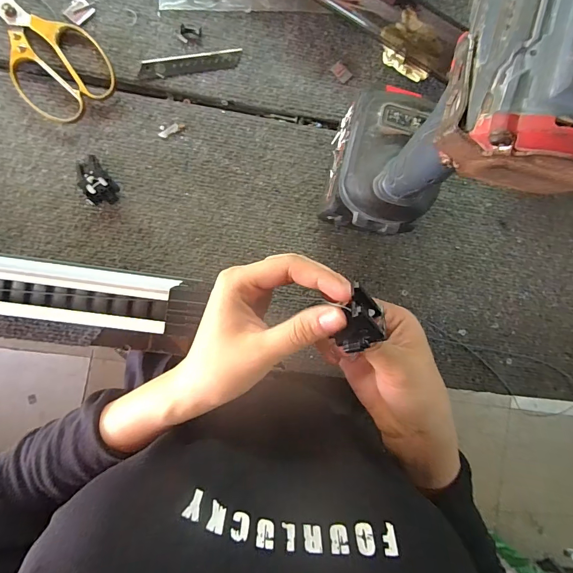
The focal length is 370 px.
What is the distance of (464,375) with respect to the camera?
40.6cm

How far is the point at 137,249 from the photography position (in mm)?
368

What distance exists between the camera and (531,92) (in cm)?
10.1

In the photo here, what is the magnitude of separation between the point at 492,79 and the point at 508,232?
1.119 feet

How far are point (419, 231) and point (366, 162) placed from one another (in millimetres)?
167

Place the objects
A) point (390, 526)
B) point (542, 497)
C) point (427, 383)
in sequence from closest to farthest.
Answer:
point (390, 526) < point (427, 383) < point (542, 497)

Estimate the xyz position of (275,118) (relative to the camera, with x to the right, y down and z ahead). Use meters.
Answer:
(-0.012, -0.177, 0.369)

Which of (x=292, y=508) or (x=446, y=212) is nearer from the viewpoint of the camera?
(x=292, y=508)

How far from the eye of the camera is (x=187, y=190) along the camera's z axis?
36.6 cm

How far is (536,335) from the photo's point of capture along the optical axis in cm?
40.9

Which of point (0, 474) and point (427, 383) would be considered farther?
point (0, 474)

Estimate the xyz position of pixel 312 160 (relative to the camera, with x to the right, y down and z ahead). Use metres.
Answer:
(0.028, -0.133, 0.372)

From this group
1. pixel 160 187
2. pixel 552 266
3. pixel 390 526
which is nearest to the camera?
pixel 390 526

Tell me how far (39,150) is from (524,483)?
1.83 m

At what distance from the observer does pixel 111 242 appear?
366 mm

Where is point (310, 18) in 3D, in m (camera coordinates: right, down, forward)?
(0.025, -0.283, 0.360)

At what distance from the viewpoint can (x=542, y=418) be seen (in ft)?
4.84

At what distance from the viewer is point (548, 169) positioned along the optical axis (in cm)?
11.1

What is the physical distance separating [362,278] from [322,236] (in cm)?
6.1

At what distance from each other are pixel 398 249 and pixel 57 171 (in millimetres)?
351

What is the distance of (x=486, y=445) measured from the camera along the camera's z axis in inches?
58.25

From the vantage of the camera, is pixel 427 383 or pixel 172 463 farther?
pixel 427 383

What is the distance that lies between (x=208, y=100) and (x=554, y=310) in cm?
44.0
